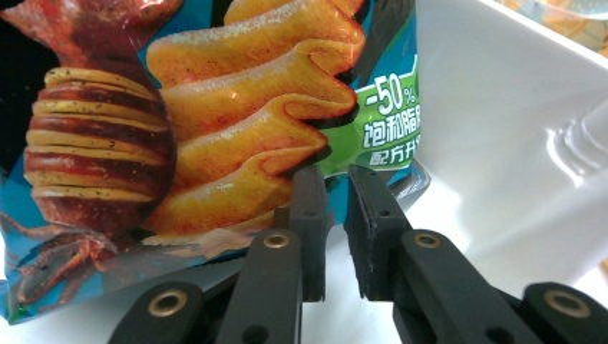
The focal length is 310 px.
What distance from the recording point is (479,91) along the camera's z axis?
0.122 metres

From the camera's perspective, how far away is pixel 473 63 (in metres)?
0.118

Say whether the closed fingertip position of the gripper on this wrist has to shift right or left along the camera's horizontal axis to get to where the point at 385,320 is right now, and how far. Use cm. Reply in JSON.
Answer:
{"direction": "right", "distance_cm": 2.4}

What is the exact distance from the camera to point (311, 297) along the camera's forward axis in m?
0.079

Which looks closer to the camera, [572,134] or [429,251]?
[429,251]

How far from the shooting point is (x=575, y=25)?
15.8 centimetres

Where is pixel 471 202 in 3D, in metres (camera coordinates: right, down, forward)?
(0.081, 0.015, 0.150)

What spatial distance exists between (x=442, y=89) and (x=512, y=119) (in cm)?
3.0

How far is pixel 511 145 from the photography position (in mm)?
122

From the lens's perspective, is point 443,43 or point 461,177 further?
point 461,177

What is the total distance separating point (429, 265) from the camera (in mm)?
62

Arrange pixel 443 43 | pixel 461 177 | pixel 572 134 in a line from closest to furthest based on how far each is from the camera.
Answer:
pixel 572 134, pixel 443 43, pixel 461 177

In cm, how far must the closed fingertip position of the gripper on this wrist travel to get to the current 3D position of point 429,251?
5.1

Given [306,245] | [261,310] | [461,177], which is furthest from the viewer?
[461,177]

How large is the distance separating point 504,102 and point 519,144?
0.017 m

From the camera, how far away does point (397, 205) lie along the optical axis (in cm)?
8.0

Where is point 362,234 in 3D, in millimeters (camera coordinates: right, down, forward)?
(15, 16, 82)

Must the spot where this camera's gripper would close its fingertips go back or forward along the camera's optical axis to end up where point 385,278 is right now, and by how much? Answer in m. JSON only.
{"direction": "back", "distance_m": 0.036}

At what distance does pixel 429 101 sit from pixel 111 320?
0.524 ft

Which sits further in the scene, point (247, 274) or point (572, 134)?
point (572, 134)

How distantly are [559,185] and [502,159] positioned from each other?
2.4 cm

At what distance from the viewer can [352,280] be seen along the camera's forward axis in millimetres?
136

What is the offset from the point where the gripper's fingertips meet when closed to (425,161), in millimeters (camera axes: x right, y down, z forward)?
(53, -13, 48)

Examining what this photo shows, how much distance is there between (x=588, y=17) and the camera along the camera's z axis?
0.500ft

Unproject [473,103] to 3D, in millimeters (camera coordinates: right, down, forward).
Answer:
(69, -28, 126)

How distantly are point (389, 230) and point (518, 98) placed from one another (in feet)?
0.264
